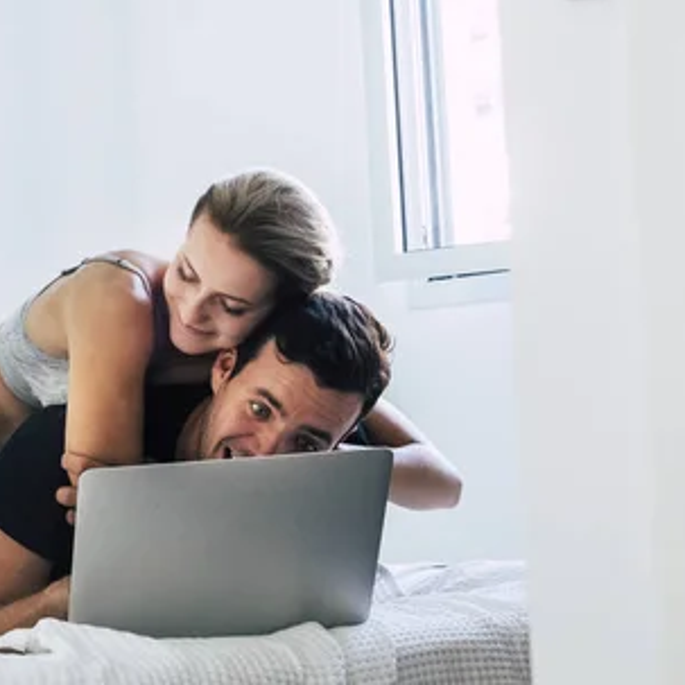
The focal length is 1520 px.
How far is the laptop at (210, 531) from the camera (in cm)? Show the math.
Opposite edges: (71, 560), (382, 535)
Real size ≈ 29.7 cm
Size in pixels = √((382 - 71)² + (560 - 535)²) = 312 px
Depth = focal length × real size / size in pixels = 1520 × 29.7 / 312 = 144.7 cm
